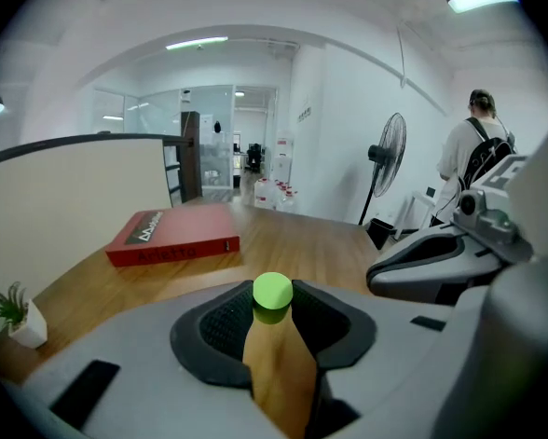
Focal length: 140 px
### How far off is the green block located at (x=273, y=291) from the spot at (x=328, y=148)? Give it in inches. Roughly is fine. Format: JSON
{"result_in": 59}

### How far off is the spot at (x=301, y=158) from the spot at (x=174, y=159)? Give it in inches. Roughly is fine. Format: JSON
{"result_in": 58}

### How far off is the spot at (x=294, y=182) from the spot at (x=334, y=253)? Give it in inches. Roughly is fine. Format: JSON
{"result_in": 77}

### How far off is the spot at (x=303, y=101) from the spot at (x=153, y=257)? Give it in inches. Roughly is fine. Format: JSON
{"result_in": 91}

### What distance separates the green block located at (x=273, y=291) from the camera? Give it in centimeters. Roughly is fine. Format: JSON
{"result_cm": 11}

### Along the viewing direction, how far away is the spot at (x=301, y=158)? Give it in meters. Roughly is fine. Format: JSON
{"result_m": 1.78}

